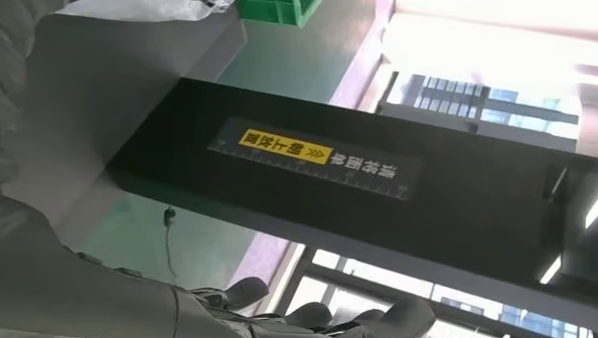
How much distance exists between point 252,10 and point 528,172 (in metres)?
0.385

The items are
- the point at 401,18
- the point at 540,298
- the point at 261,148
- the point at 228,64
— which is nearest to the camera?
the point at 540,298

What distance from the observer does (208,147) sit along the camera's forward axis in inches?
16.12

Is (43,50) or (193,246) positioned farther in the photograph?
(193,246)

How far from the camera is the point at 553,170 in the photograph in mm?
336

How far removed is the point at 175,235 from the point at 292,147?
0.257m

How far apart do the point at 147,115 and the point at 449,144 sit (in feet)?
0.962

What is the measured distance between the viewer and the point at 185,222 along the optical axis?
58.2 cm

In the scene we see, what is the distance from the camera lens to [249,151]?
1.308ft

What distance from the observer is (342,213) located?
1.129ft

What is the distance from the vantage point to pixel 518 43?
2.998m

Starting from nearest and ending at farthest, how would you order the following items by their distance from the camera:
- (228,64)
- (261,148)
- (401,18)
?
(261,148)
(228,64)
(401,18)

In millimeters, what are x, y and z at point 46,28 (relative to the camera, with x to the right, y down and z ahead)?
(-187, -103, 336)

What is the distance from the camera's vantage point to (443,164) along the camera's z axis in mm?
357

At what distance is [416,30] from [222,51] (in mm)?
2992

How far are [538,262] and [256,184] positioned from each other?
0.740 feet

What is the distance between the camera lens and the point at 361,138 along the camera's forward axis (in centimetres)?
38.8

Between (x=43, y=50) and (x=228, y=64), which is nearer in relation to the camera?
(x=43, y=50)

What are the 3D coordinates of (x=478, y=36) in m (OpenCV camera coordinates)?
(1.277, -0.935, 3.092)

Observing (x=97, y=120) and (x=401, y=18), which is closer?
(x=97, y=120)

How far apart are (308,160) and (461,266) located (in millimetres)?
155

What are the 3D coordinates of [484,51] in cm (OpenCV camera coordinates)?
(134.4, -84.3, 313.9)

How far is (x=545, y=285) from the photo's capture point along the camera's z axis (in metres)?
0.283
